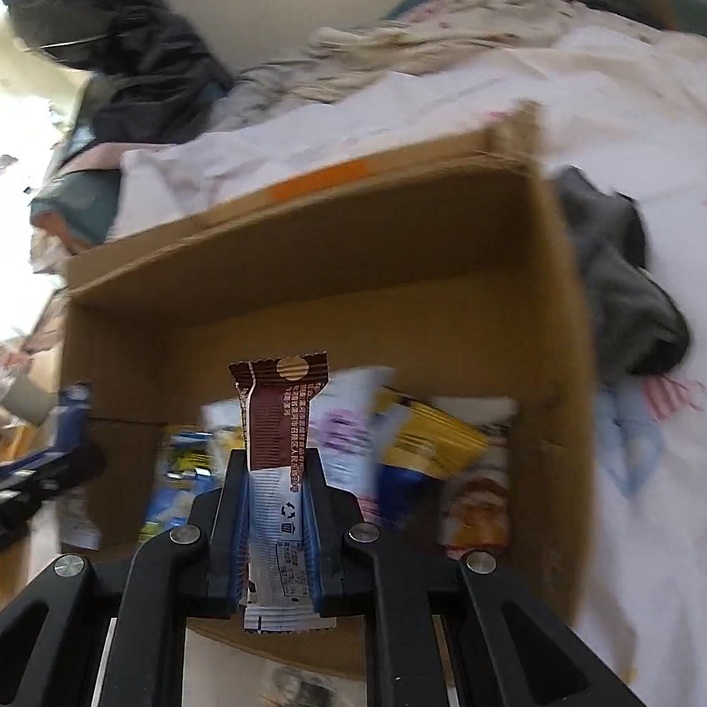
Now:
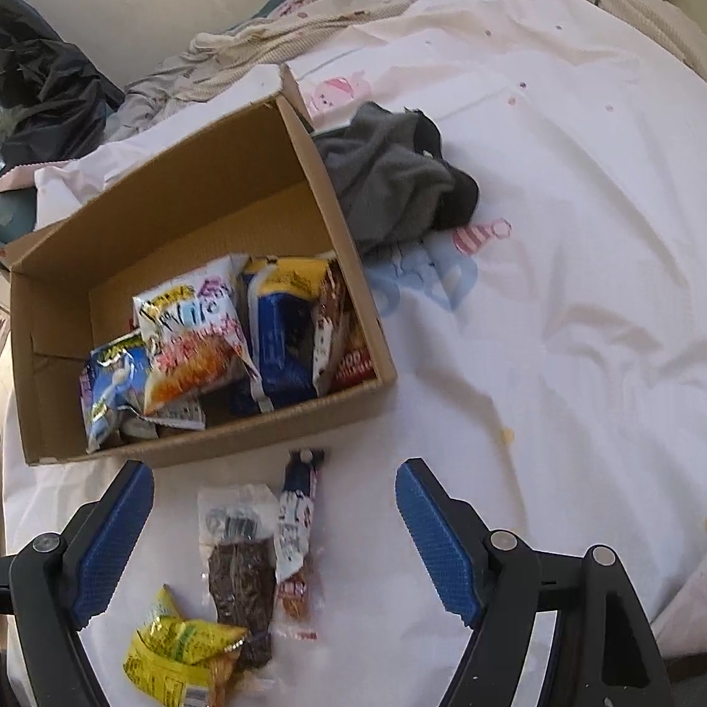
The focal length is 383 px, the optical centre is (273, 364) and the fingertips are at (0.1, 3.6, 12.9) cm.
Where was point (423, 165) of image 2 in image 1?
[647, 296]
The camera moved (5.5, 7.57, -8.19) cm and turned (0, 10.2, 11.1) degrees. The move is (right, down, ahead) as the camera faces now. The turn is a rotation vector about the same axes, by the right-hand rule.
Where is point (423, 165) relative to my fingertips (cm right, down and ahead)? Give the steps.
Match in image 1: (647, 296)
Lens distortion: too large to triangulate
Depth by eye ≈ 24.3 cm
Right of the camera ≈ 11.2 cm
Down from the camera ≈ -14.8 cm
Offset = (right, down, depth) - fingertips = (11.2, -14.8, 24.3) - (0.1, 3.6, 12.9) = (11.1, -18.4, 11.4) cm
If I closed now, would that point be between the fingertips? no
